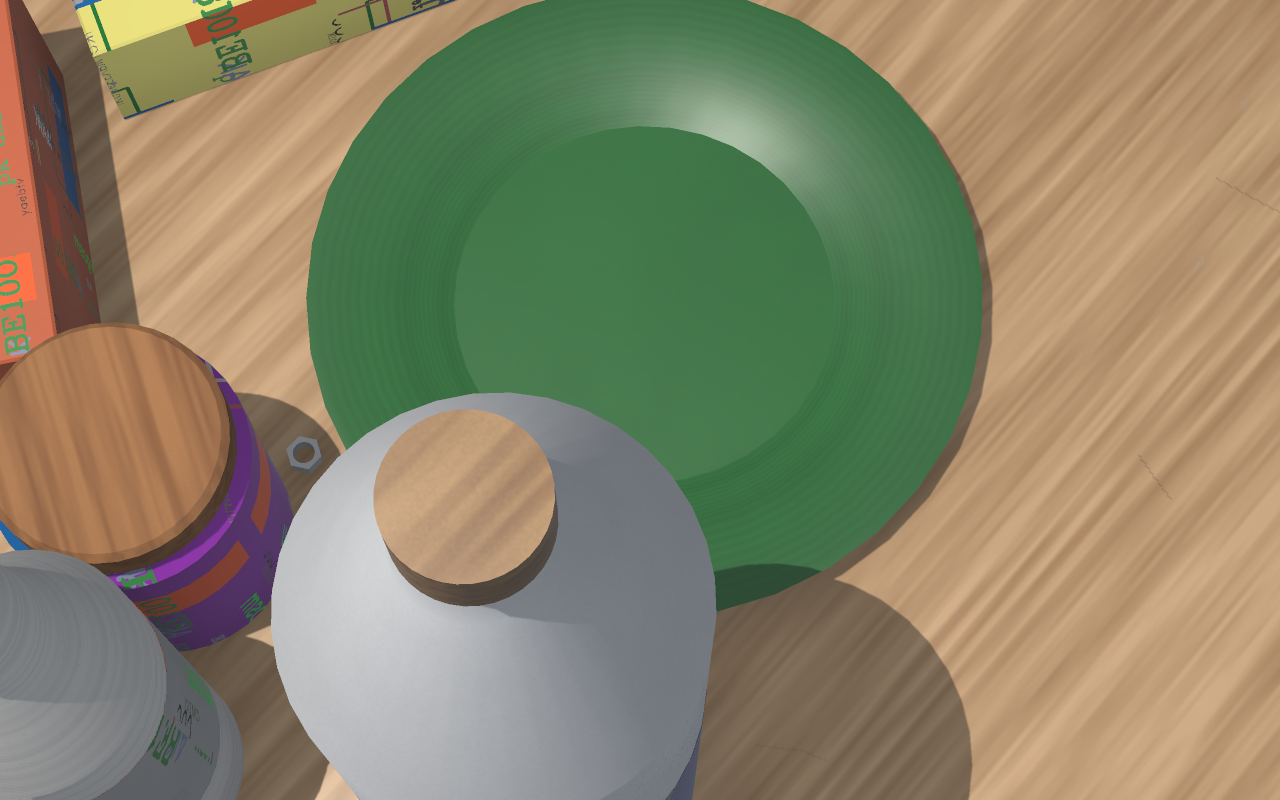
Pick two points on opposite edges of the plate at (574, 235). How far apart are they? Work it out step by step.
Physical span ≈ 20.7 cm
Opposite edges: (354, 139), (962, 405)
Span in pixels = √((962 - 354)² + (405 - 139)²) = 664 px
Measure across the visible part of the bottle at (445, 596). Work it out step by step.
Physical span ≈ 8.7 cm
Opposite edges: (272, 596), (715, 596)
Span in pixels = 715 - 272 = 443 px
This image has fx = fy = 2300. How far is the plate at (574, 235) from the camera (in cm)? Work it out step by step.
Distance = focal length × physical span / span in pixels = 2300 × 20.7 / 664 = 71.7 cm
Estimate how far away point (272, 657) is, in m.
0.686
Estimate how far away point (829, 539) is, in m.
0.682
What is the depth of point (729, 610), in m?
0.690
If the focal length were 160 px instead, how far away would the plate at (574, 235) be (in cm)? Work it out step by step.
Distance = focal length × physical span / span in pixels = 160 × 20.7 / 664 = 5.0 cm
